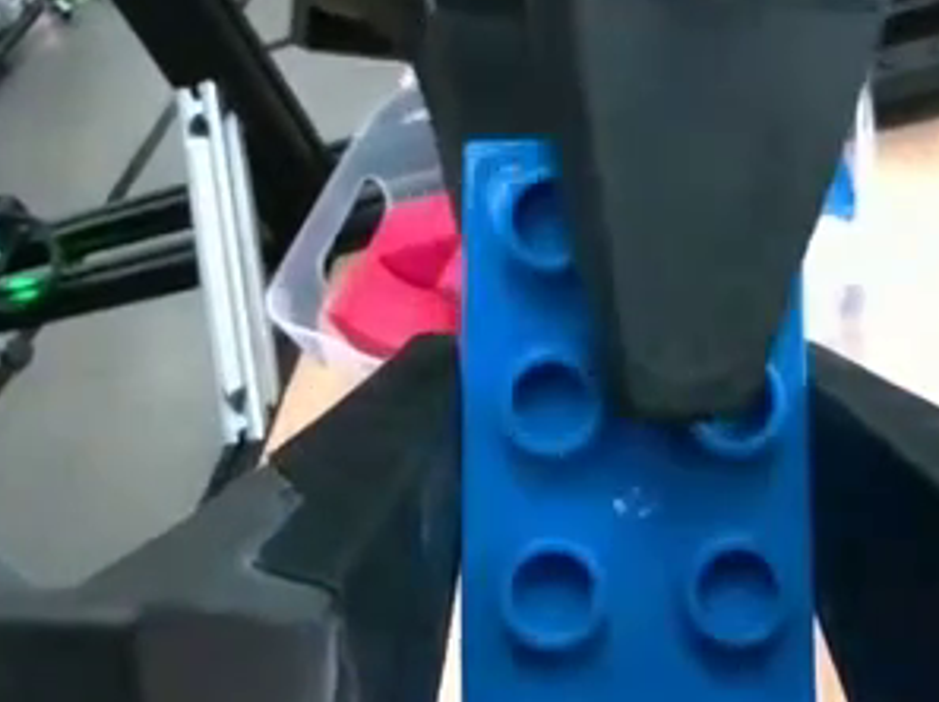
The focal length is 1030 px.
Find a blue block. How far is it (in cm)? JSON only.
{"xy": [633, 523], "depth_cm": 8.9}
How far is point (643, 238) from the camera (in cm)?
8.1
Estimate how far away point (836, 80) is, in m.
0.084
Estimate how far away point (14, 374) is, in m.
2.211
